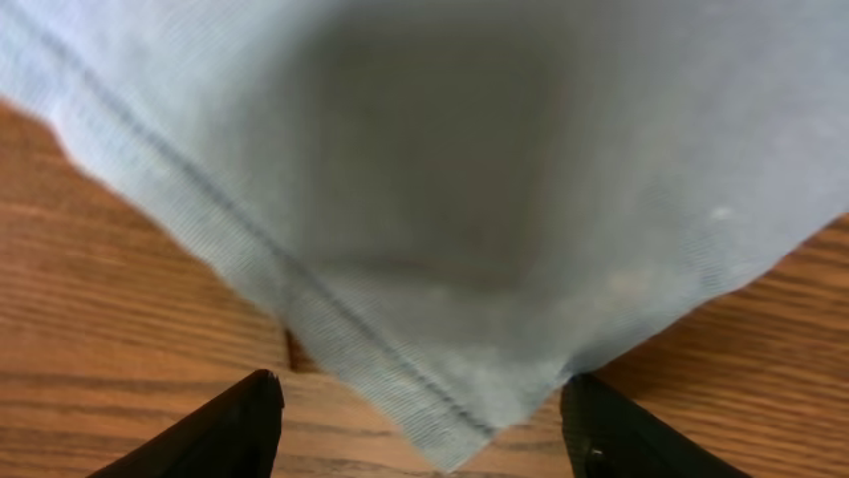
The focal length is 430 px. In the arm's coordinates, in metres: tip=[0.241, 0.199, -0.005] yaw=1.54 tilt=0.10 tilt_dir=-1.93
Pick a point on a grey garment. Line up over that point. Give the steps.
Grey garment: at (479, 179)
Spot straight below the gripper: (421, 380)
Gap right in the picture ≈ 0.011 m
Gap up in the picture ≈ 0.048 m
Picture right, in the arm's axes = (cos(yaw), sin(yaw)) = (cos(1.54), sin(1.54)) = (0.031, 1.000)
Picture up, in the arm's axes = (-sin(yaw), cos(yaw)) = (-1.000, 0.031)
Move = gap right · picture right + gap up · picture up = 0.011 · (0.031, 1.000) + 0.048 · (-1.000, 0.031) = (-0.048, 0.012) m
Goal = tip + move = (0.241, 0.199) + (-0.048, 0.012) = (0.193, 0.211) m
Distance to move = √((-0.048)² + 0.012²) = 0.049 m
Lined up already (within 0.02 m)? 0.049 ≥ 0.02, so no
